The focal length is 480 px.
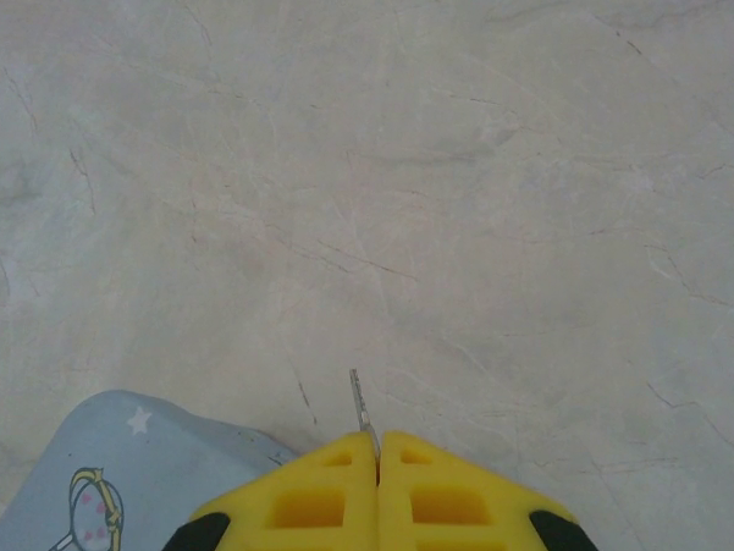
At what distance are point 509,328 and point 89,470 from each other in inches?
5.30

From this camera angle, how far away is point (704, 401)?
151mm

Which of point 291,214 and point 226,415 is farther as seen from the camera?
point 291,214

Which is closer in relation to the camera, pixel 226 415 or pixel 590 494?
pixel 590 494

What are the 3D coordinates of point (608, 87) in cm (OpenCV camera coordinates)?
(10.4, -8.1, 20.5)

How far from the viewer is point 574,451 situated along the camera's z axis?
15.4 centimetres

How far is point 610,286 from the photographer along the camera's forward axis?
172 mm

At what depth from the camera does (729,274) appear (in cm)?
16.5

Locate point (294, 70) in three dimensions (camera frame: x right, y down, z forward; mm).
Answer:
(-37, -106, 248)

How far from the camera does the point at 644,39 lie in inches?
8.31

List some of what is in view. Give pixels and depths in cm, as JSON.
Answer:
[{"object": "key", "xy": [360, 407], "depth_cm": 17.2}, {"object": "marbled beige bench", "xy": [497, 169], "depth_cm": 20.0}, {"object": "pale blue tin", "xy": [120, 486], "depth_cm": 10.4}]

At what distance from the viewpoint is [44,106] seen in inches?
11.02

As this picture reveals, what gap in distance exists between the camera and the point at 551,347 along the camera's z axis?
16.8 centimetres

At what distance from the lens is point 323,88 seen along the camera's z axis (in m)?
0.24

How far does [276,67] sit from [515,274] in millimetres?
166

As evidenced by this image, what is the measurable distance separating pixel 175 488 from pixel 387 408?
0.09m

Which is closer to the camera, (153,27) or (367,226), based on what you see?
(367,226)

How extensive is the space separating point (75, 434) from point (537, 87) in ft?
0.70
